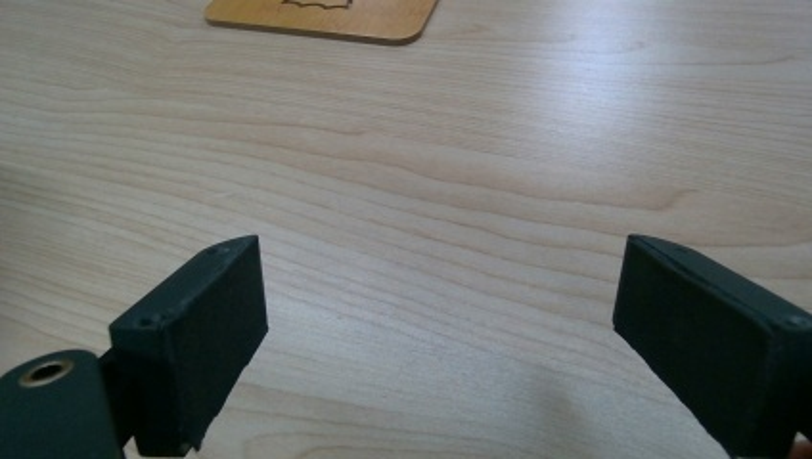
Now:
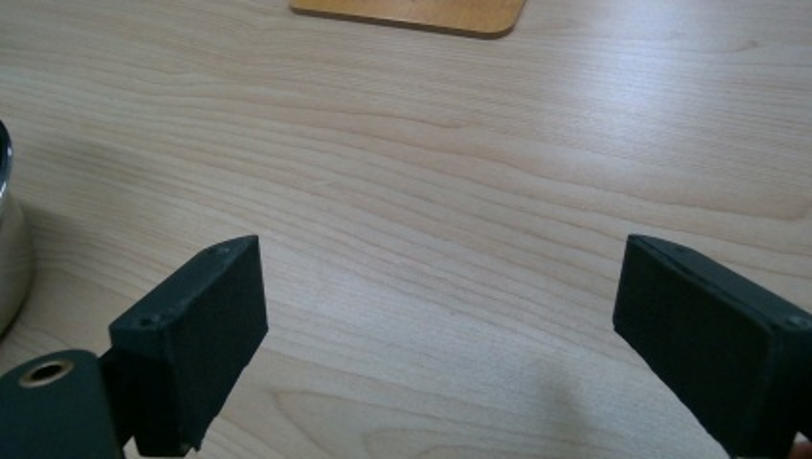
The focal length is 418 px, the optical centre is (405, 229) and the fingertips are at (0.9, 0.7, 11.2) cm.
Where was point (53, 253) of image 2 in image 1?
out of view
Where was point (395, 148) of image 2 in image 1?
[297, 157]
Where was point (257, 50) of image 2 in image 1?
[170, 63]
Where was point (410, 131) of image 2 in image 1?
[314, 139]
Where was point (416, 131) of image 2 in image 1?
[319, 139]
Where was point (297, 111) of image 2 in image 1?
[205, 124]
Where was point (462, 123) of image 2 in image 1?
[365, 130]
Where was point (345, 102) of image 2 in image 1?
[253, 113]
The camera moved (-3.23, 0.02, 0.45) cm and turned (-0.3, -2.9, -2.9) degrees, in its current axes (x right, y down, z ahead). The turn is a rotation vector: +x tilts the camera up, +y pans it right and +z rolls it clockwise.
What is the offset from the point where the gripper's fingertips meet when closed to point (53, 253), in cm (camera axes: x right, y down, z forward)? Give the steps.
Match in image 1: out of view, so can't triangulate
Estimated depth ≈ 16.7 cm
Right of the camera = (x − centre x) × depth ÷ focal length = (53 − 405) × 16.7 ÷ 418 = -14.1 cm
Down from the camera = (y − centre y) × depth ÷ focal length = (253 − 229) × 16.7 ÷ 418 = 1.0 cm
Offset = (right, down, depth) − fingertips = (-14.1, 1.0, 16.7) − (0.9, 0.7, 11.2) = (-15.0, 0.3, 5.5) cm
Between the fingers? no
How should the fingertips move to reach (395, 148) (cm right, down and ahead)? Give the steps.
Match in image 1: (297, 157)
Lens distortion: small
Corrected for the turn = (297, 157) rotated by (0.3, 2.9, 2.9) degrees = (323, 151)
Disparity in x = 323 − 395 = -72 px
Pixels from centre = 323 − 405 = -82 px
Depth = (focal length × move right − pixels from centre × move ahead) ÷ disparity = (418 × (-3.23) − (-82) × 0.45) ÷ (-72) = (-1350.14 − (-36.9)) ÷ (-72) = -1313.24 ÷ (-72) = 18.2 cm
Right of the camera = (x − centre x) × depth ÷ focal length = (395 − 405) × 18.2 ÷ 418 = -0.4 cm
Down from the camera = (y − centre y) × depth ÷ focal length = (148 − 229) × 18.2 ÷ 418 = -3.5 cm
Offset = (right, down, depth) − fingertips = (-0.4, -3.5, 18.2) − (0.9, 0.7, 11.2) = (-1.3, -4.2, 7.0) cm
Between the fingers? no
